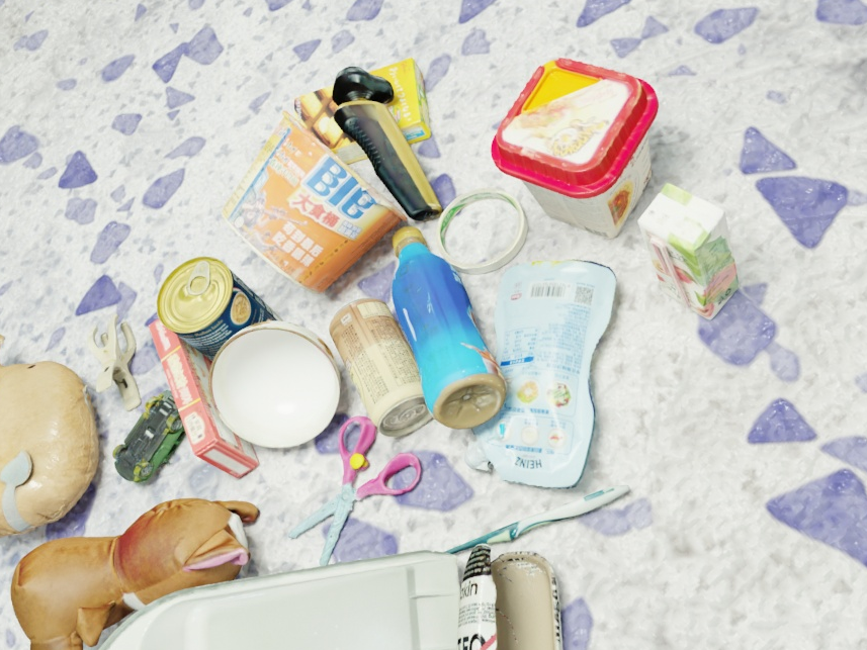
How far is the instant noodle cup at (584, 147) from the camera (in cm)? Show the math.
Edges: (611, 70), (552, 217)
Physical size ≈ 13.5 cm
Size in pixels = √((611 − 552)² + (217 − 70)²) = 158 px
Focal length ≈ 930 px
Distance = focal length × physical size / size in pixels = 930 × 13.5 / 158 = 79.5 cm
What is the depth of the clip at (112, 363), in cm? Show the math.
Edges: (115, 316), (129, 410)
Physical size ≈ 9.6 cm
Size in pixels = √((129 − 115)² + (410 − 316)²) = 95 px
Distance = focal length × physical size / size in pixels = 930 × 9.6 / 95 = 94.0 cm
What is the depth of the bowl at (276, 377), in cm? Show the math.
Edges: (210, 384), (341, 384)
Physical size ≈ 11.6 cm
Size in pixels = 341 − 210 = 131 px
Distance = focal length × physical size / size in pixels = 930 × 11.6 / 131 = 82.4 cm
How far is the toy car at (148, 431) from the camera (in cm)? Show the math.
Edges: (174, 401), (122, 476)
Physical size ≈ 8.6 cm
Size in pixels = √((174 − 122)² + (476 − 401)²) = 91 px
Distance = focal length × physical size / size in pixels = 930 × 8.6 / 91 = 87.9 cm
